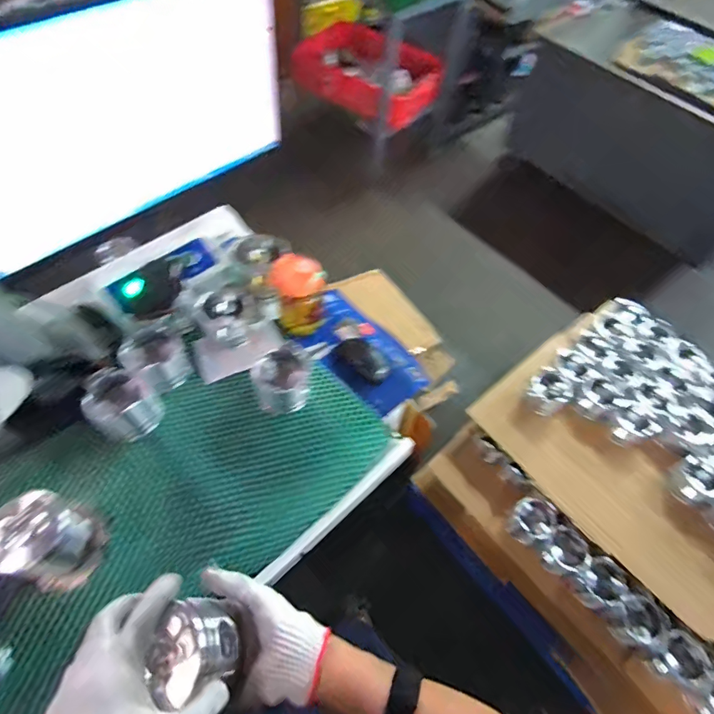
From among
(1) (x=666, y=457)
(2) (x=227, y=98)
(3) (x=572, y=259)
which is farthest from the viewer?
(3) (x=572, y=259)

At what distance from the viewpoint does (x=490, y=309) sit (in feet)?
7.216

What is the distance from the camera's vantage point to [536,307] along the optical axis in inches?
86.83

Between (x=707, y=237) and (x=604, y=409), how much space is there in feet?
4.232

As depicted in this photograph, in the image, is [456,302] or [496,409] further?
[456,302]

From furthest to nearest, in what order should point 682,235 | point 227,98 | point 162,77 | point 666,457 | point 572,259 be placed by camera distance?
1. point 572,259
2. point 682,235
3. point 666,457
4. point 227,98
5. point 162,77

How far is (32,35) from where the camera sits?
18.10 inches

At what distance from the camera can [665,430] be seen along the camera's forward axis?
1.128 meters

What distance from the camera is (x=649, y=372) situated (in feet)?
3.973

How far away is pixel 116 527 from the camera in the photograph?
2.206 ft

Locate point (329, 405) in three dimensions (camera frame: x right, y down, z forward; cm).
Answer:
(-4.8, 8.6, 78.8)

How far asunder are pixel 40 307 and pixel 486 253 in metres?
1.968

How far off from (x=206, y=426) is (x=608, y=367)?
1.049m

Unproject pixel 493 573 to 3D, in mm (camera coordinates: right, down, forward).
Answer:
(359, 567, 1160)

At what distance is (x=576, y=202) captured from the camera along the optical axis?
209.6 cm

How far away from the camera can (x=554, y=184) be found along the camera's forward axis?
2094 mm

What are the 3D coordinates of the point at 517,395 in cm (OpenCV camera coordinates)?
(43.4, 10.4, 119.1)

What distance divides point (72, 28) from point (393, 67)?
192.4cm

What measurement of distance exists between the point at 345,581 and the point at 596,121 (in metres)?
2.165

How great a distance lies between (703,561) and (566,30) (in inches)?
96.54

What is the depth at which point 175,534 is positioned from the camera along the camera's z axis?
27.32 inches

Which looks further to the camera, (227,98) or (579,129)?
(579,129)

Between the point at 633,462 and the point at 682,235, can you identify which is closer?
the point at 633,462
